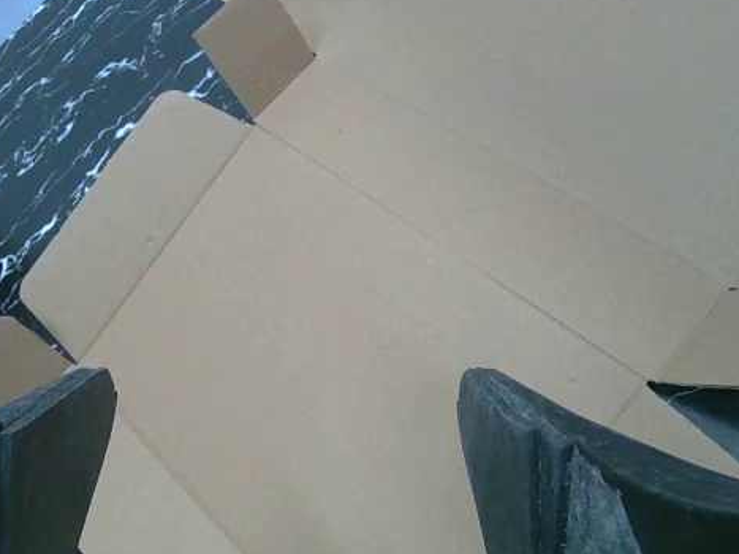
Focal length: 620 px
Input: How far ahead, along the approach direction, is the box at [526, 146] from the gripper fingers?
(A) 398 mm
(B) 188 mm
Output: B
Input: Figure out whether the box at [526, 146] lies left or right of the hand.
(A) right
(B) left
Output: A
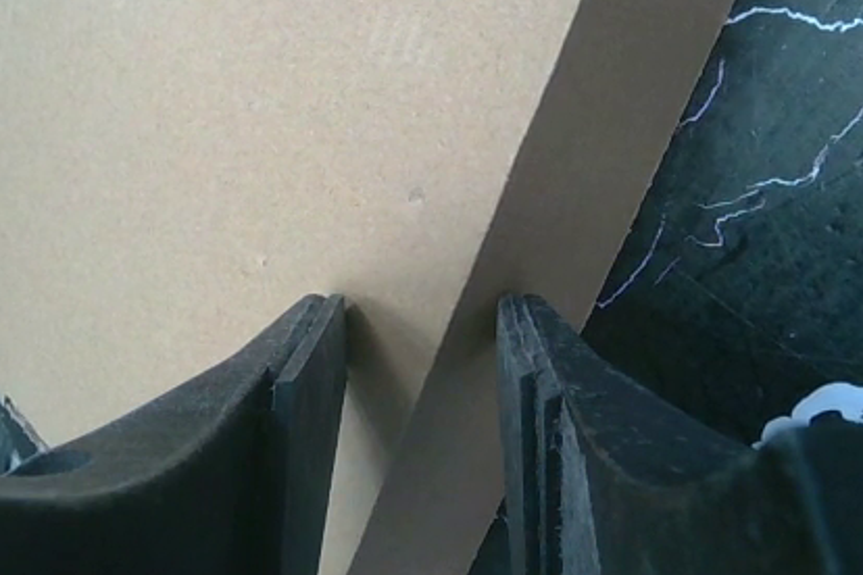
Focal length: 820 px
Input: How far ahead, along the approach direction, is the box at [349, 1] from the gripper fingers?
(A) 58 mm
(B) 19 mm
(C) 27 mm
(D) 40 mm
Output: D
Input: Figure out whether the box at [349, 1] lies left or right of the hand.
(A) left
(B) right
Output: A
